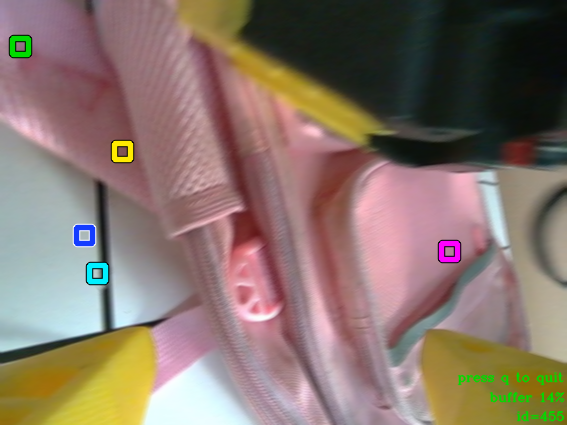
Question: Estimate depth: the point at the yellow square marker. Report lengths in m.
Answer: 0.151

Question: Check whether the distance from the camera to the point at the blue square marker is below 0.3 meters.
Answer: Yes

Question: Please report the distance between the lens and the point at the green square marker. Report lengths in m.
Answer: 0.136

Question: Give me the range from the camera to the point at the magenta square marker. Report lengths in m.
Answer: 0.238

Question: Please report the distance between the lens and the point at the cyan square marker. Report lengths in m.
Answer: 0.147

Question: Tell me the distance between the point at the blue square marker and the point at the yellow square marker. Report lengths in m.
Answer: 0.038

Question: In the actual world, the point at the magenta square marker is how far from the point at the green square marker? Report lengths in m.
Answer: 0.250

